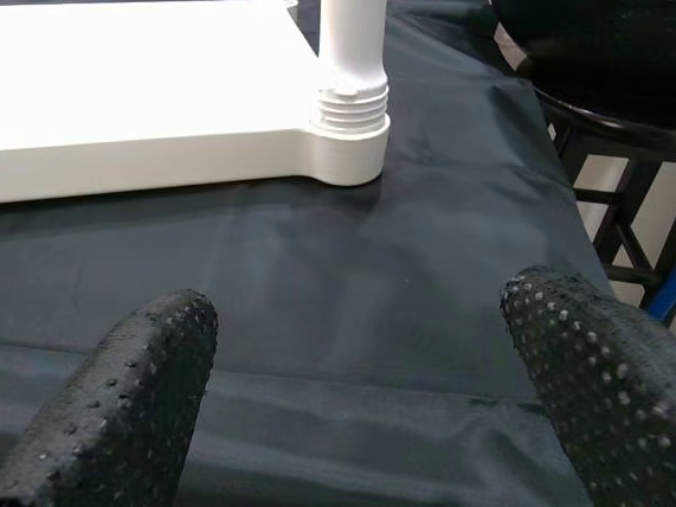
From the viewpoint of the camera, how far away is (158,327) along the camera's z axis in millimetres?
77

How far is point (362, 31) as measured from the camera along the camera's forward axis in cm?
26.6

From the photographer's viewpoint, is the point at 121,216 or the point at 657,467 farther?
the point at 121,216

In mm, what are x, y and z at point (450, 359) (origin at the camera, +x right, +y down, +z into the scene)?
(52, 49, 224)

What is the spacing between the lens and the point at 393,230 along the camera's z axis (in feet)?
0.952

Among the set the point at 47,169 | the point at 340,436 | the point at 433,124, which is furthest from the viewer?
the point at 433,124

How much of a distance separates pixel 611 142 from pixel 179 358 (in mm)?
442

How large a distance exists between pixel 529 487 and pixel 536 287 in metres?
0.123

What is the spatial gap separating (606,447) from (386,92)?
10.12 inches

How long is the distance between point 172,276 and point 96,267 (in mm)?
44

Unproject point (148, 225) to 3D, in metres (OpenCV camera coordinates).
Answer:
(-0.113, -0.017, 0.285)

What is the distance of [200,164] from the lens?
11.72 inches

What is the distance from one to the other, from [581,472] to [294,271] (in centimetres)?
19.5

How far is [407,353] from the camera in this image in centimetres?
22.6

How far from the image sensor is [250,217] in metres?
0.293

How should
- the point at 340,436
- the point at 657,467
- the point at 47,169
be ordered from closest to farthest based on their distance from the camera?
the point at 657,467 < the point at 340,436 < the point at 47,169

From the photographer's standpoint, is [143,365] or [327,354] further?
[327,354]

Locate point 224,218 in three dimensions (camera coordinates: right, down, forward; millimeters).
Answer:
(-69, -21, 292)

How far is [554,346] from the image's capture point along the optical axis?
0.273 ft

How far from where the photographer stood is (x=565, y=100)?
429mm

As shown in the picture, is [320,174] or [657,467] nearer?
[657,467]

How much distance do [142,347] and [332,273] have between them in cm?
19.3

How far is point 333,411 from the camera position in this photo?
0.207 metres
